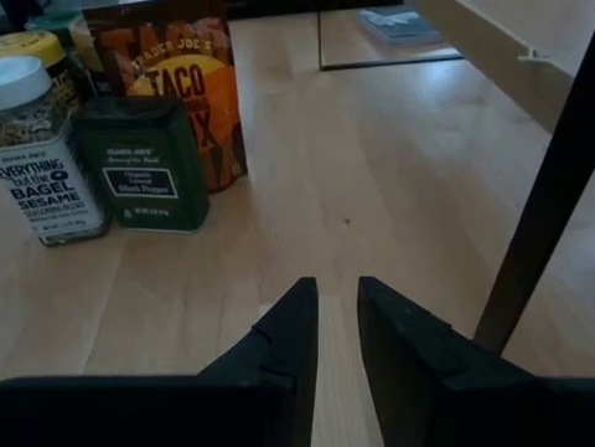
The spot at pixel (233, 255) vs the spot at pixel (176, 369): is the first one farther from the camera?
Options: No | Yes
Yes
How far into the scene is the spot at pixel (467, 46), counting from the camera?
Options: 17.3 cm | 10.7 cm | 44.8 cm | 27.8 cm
10.7 cm
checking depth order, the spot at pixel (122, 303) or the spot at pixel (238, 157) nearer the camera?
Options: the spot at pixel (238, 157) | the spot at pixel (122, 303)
the spot at pixel (122, 303)
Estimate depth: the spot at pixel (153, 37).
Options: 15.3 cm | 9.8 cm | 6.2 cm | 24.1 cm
24.1 cm
